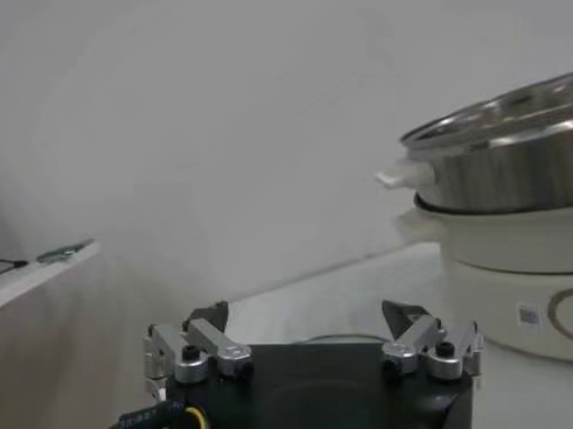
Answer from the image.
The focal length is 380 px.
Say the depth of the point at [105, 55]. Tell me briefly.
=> The distance from the camera to the point at [105, 55] is 0.698 meters.
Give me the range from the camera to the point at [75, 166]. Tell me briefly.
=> Seen from the camera, the point at [75, 166] lies at a depth of 0.742 meters.
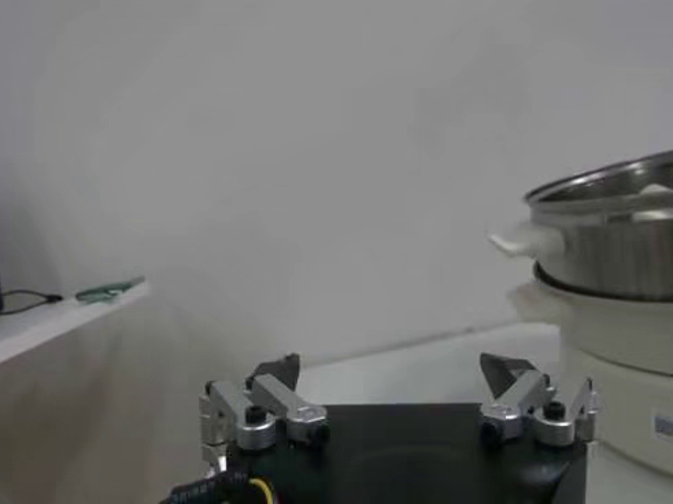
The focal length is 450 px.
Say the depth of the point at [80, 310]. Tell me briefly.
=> The distance from the camera to the point at [80, 310] is 0.539 meters.
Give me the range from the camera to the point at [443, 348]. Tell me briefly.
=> Seen from the camera, the point at [443, 348] lies at a depth of 0.672 meters.
